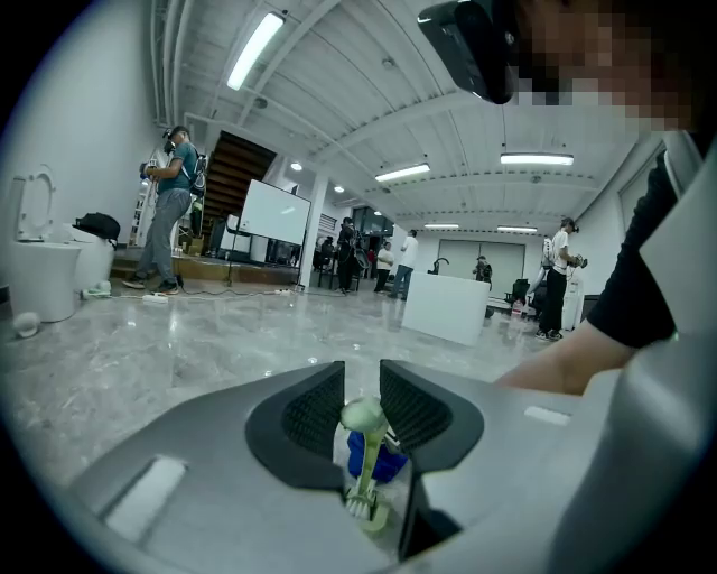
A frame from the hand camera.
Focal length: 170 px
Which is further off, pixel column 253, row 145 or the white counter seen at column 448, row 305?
Pixel column 253, row 145

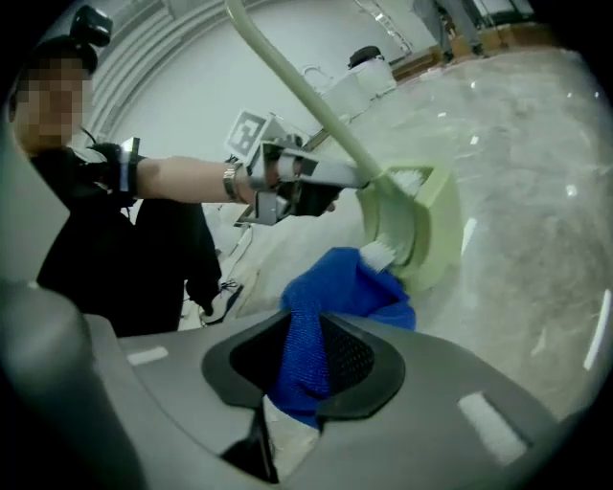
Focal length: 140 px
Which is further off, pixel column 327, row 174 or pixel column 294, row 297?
Pixel column 327, row 174

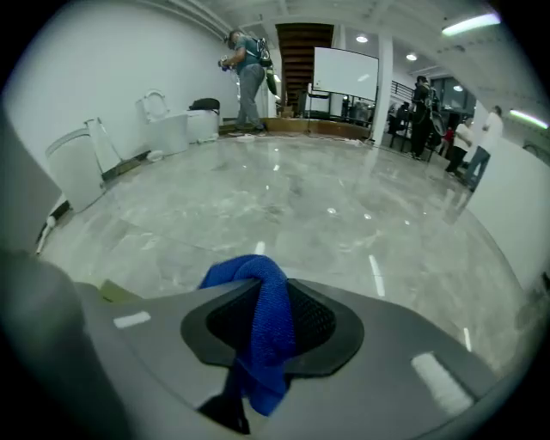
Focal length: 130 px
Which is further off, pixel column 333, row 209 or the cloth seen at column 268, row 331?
Pixel column 333, row 209

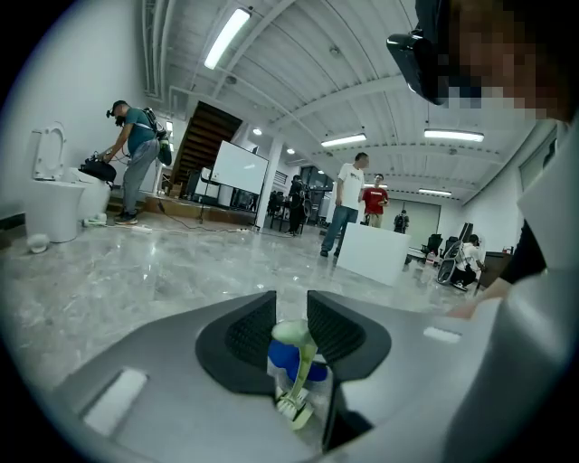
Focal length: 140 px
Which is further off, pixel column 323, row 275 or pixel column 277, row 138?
Pixel column 277, row 138

